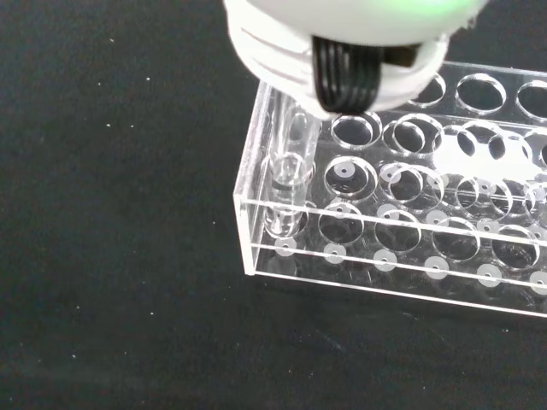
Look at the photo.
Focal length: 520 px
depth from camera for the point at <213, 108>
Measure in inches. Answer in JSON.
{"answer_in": 11.7}
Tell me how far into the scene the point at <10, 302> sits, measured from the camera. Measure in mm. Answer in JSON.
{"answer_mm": 245}
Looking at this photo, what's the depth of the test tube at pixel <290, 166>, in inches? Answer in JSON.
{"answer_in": 7.9}
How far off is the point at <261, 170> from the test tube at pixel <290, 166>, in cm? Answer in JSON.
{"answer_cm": 1.1}
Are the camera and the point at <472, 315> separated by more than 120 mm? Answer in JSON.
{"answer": true}
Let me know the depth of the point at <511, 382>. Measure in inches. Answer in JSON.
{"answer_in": 9.0}
